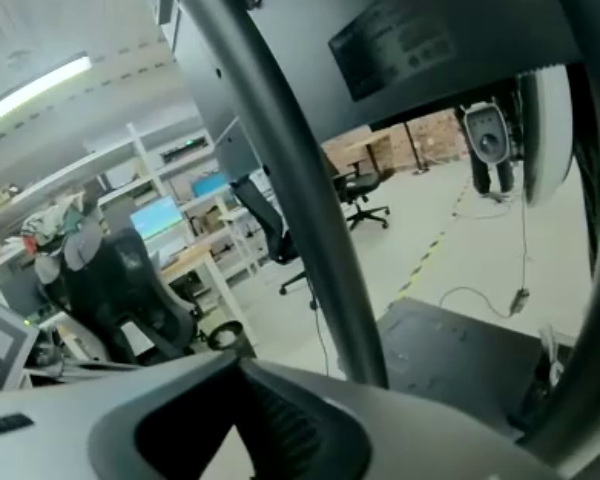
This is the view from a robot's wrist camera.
I'd like the distance from the camera to point (100,140).
A. 133 cm
B. 88 cm
C. 202 cm
D. 58 cm
C. 202 cm
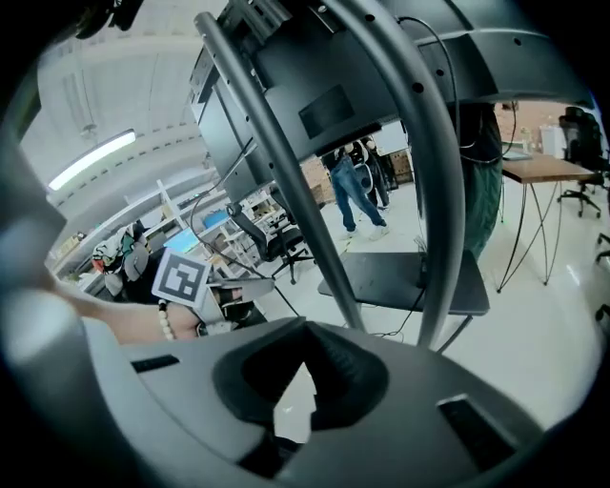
I'd like the distance from the camera to point (307,234).
A. 26 cm
B. 15 cm
A. 26 cm
